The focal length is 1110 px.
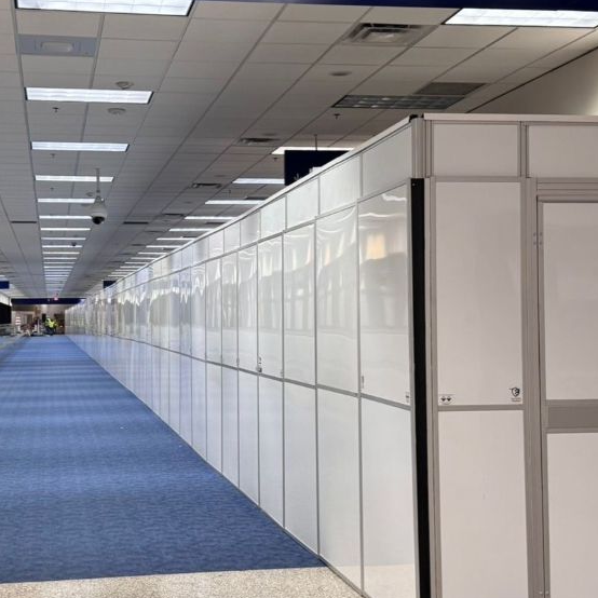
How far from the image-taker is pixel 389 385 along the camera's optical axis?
5458 mm

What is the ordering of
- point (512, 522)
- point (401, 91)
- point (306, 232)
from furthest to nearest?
point (401, 91), point (306, 232), point (512, 522)

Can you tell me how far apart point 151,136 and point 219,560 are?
7.06 m

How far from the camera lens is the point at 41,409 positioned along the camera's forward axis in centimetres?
1875

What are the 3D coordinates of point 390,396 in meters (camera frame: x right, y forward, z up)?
(0.45, 5.44, -0.48)

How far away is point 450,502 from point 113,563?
8.86 ft

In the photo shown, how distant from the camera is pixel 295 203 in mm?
7628

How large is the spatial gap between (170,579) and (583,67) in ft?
18.8

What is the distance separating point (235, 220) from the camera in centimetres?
1001

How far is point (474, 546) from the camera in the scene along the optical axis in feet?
16.5

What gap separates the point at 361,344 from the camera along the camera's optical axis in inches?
236

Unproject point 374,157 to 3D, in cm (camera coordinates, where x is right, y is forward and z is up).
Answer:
(39, 573, 74)

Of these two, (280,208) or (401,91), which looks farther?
(401,91)

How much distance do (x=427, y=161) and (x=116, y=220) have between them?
1837 cm

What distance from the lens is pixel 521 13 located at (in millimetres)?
8115

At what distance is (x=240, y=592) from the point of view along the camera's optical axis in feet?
19.8

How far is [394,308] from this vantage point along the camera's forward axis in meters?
5.35

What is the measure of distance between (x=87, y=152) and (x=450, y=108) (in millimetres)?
4878

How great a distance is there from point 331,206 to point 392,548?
85.3 inches

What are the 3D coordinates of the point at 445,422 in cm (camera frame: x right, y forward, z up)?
(67, 503, -56)

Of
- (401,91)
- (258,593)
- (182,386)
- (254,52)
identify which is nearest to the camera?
(258,593)

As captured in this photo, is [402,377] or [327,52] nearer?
[402,377]
